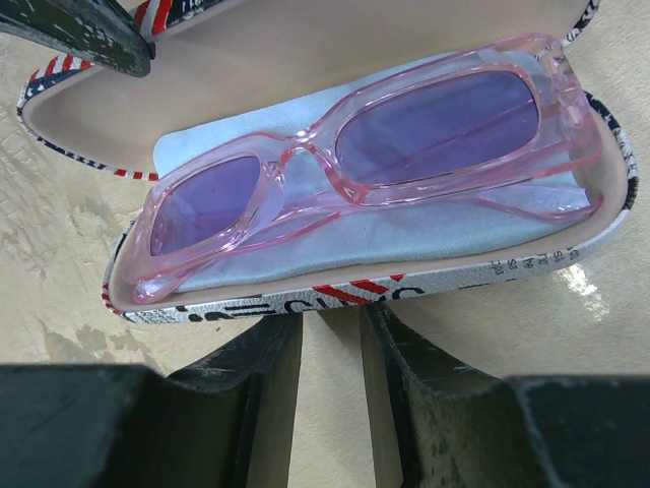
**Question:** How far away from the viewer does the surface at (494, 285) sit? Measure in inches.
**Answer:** 5.4 inches

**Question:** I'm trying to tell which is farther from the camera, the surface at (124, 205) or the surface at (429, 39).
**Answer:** The surface at (124, 205)

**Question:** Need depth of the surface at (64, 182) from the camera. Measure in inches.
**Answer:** 7.4 inches

